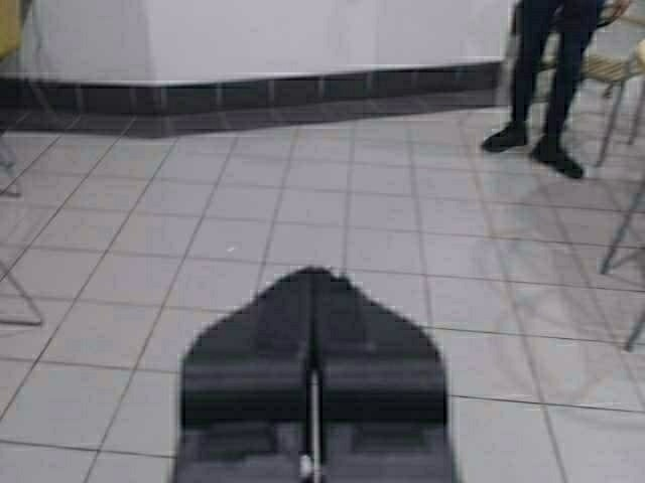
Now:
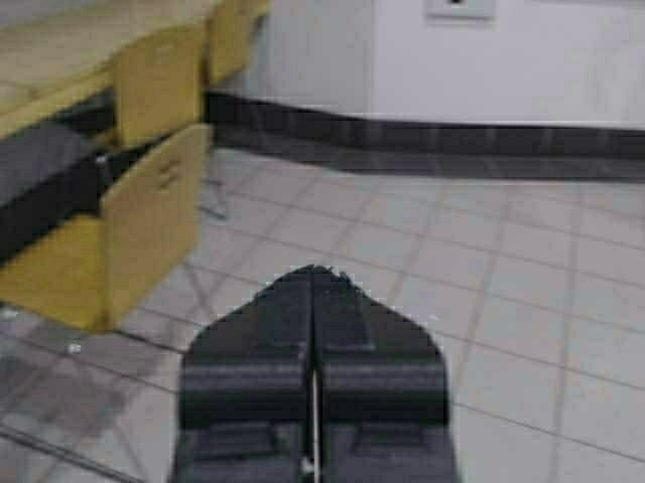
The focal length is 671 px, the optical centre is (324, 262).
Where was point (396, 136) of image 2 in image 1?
[183, 99]
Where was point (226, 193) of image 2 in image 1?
[17, 173]
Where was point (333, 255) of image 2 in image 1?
[133, 212]
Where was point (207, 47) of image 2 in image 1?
out of view
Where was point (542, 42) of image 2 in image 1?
out of view
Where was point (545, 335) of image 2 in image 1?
[329, 248]
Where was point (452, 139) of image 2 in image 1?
[235, 95]
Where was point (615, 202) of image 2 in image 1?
[384, 133]
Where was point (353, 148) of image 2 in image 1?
[143, 115]
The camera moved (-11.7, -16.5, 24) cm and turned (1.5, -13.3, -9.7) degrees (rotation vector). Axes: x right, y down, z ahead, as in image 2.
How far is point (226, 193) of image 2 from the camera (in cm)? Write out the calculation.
Match in image 1: (17, 173)
Lens distortion: small
Corrected for the turn = (17, 173) rotated by (-1.5, 13.3, 9.7) degrees = (206, 162)
Disparity in y = 162 - 193 = -31 px
Pixels from centre = 162 - 262 = -100 px
Depth = (focal length · move down - pixels from centre · move ahead) / disparity = (671 · (-16.5) - (-100) · 24) / (-31) = (-11071.5 - (-2400)) / (-31) = -8671.5 / (-31) = 279.7 cm
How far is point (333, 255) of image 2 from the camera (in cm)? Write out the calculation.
Match in image 1: (133, 212)
Lens distortion: small
Corrected for the turn = (133, 212) rotated by (-1.5, 13.3, 9.7) degrees = (302, 214)
Disparity in y = 214 - 255 = -41 px
Pixels from centre = 214 - 262 = -48 px
Depth = (focal length · move down - pixels from centre · move ahead) / disparity = (671 · (-16.5) - (-48) · 24) / (-41) = (-11071.5 - (-1152)) / (-41) = -9919.5 / (-41) = 241.9 cm
